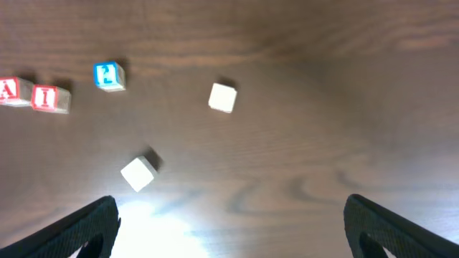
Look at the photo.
How far is the red-faced cube located at (50,96) from the end of the gripper fingers in inches? A rough figure will do.
Close to 13in.
How far from the camera would you say the blue-bordered block is in inches? A rough figure will do.
Its depth is about 12in.
How should I move — left/right, up/down — so the gripper aims at the blue-bordered block in inches? A rough figure will do.
Adjust 6in to the left and 0in up.
